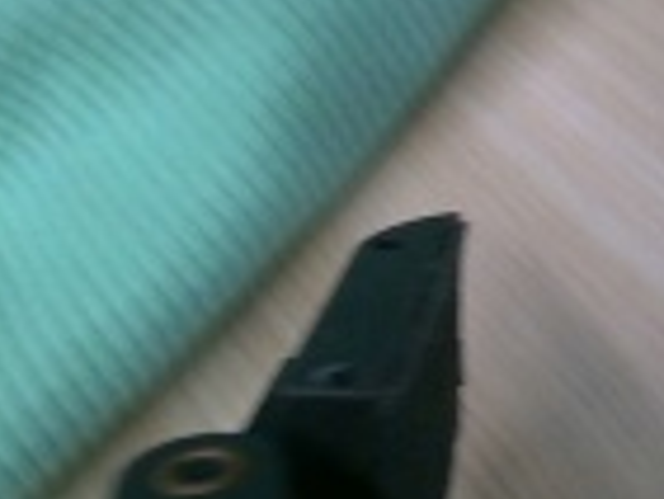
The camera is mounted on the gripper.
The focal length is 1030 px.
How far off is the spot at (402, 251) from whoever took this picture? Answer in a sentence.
In this image, the depth of the spot at (402, 251) is roughly 3.6 inches.

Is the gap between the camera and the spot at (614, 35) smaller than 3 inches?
No.

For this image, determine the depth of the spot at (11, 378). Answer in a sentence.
Along the camera's viewing axis, the spot at (11, 378) is 4.6 inches out.

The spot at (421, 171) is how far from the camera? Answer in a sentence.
From the viewpoint of this photo, the spot at (421, 171) is 5.3 inches away.

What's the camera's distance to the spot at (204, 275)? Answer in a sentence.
The spot at (204, 275) lies at roughly 4.8 inches from the camera.

